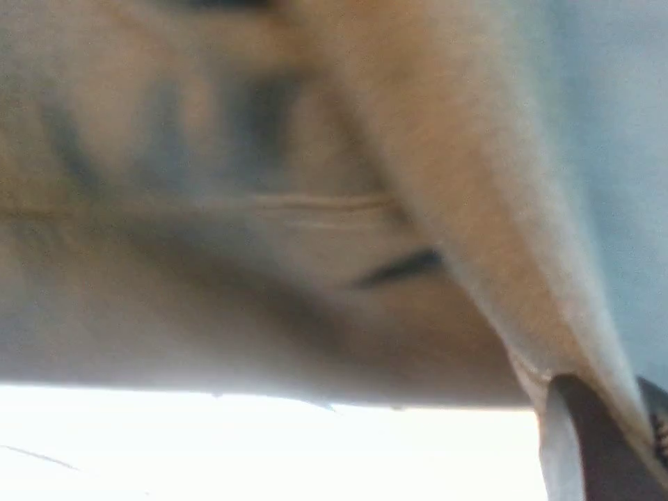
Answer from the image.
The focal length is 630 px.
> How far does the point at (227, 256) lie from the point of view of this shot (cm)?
14 cm
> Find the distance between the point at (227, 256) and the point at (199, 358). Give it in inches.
1 in
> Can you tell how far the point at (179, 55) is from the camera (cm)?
12 cm
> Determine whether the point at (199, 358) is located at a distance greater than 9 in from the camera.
No
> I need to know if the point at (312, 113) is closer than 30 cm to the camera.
Yes
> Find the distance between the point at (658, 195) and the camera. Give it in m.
0.15 m
